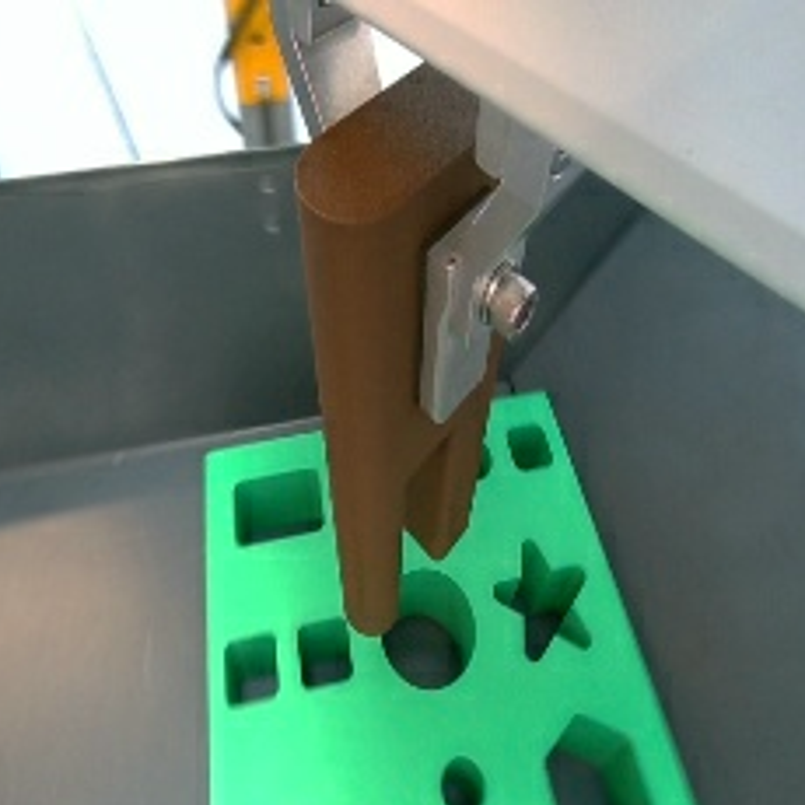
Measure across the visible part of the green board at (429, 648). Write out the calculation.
Real span ≈ 23.1 cm
Edge pixels: (207, 652), (634, 645)
Apparent span = √((634 - 207)² + (652 - 645)²) = 427 px
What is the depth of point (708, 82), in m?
0.062
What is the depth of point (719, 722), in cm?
28.8
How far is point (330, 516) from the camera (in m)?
0.326
